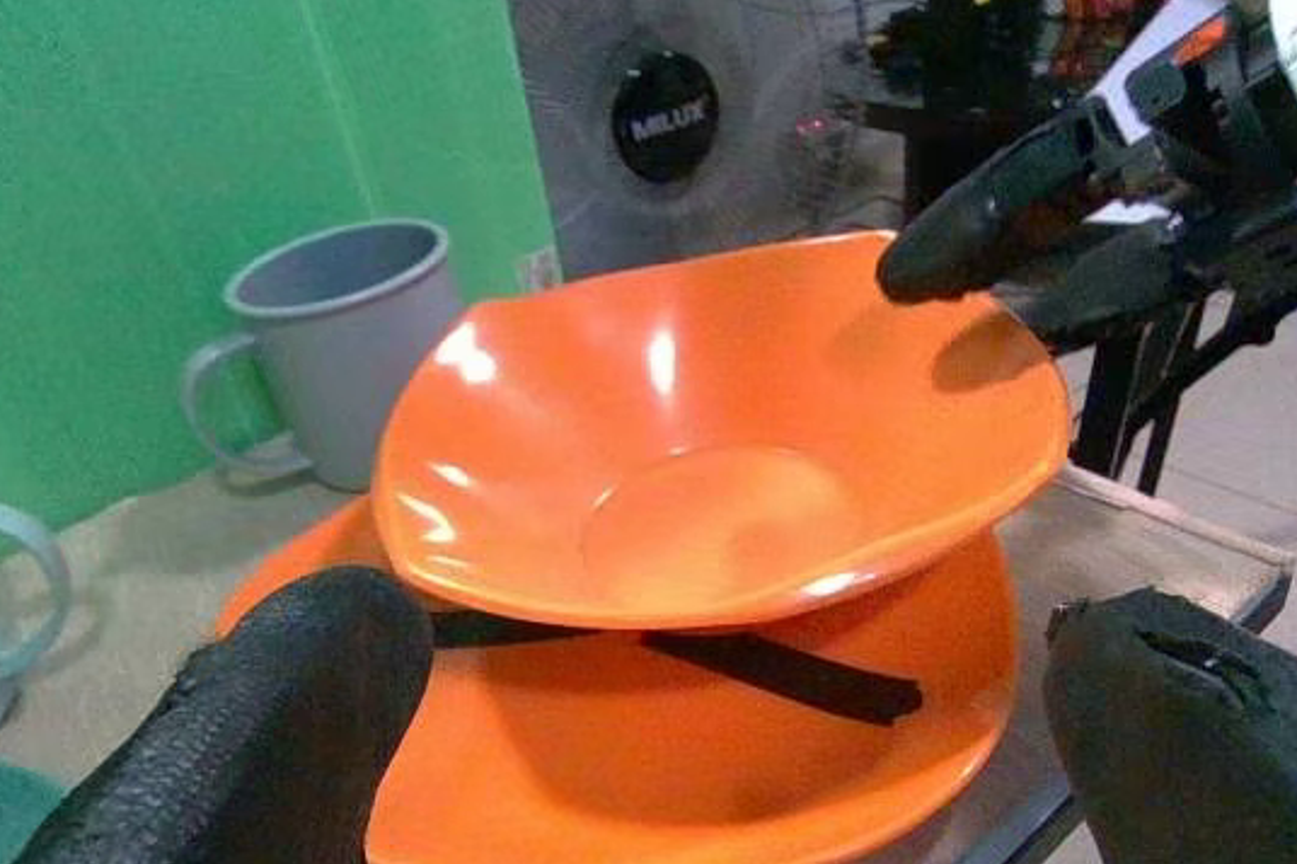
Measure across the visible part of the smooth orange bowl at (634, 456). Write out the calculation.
Real span ~ 18.0 cm
Endpoints: (373, 504), (1061, 379)
Apparent span = sqrt((1061 - 373)**2 + (504 - 379)**2) = 699 px
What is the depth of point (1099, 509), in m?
0.302
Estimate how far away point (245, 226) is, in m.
0.384
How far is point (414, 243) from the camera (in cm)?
37.5
